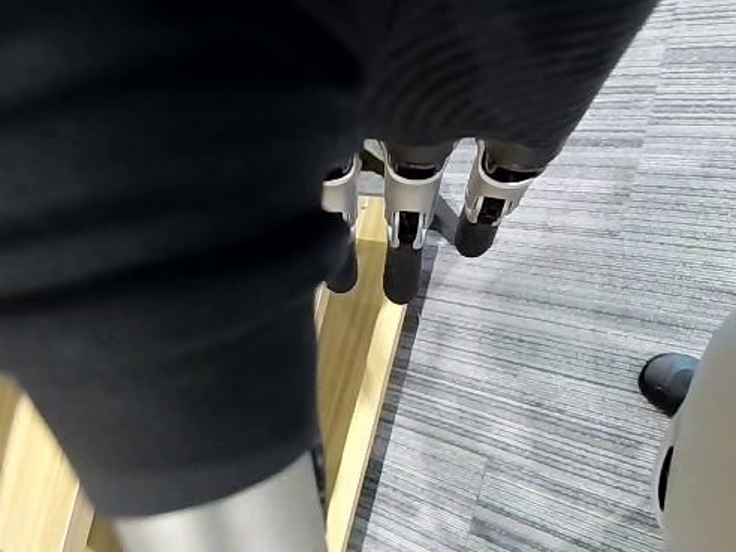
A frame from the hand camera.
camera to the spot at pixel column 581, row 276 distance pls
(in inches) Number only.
21.4

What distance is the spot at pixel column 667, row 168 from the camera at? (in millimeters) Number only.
526

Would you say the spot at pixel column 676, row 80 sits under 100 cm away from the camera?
Yes

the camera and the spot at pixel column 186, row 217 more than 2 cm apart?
Yes

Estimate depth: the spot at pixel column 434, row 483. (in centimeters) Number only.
57.5

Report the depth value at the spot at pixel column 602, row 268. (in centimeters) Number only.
53.5

